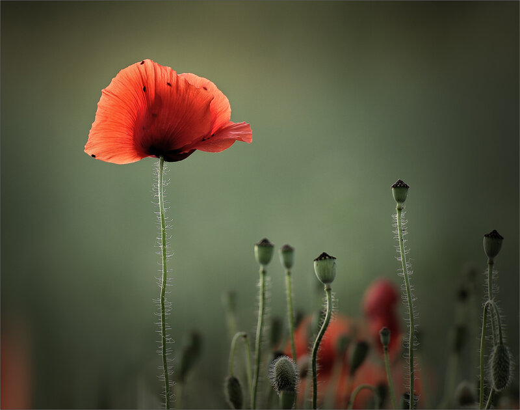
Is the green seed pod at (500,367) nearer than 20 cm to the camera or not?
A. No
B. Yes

A

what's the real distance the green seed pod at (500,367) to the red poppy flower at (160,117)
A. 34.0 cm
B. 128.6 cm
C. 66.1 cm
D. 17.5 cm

D

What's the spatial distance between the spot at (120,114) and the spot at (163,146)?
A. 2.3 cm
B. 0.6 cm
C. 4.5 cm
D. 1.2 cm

A

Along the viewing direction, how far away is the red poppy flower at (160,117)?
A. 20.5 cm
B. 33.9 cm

B

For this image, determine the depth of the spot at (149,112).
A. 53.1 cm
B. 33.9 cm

B

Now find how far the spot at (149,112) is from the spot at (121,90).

1.6 cm.

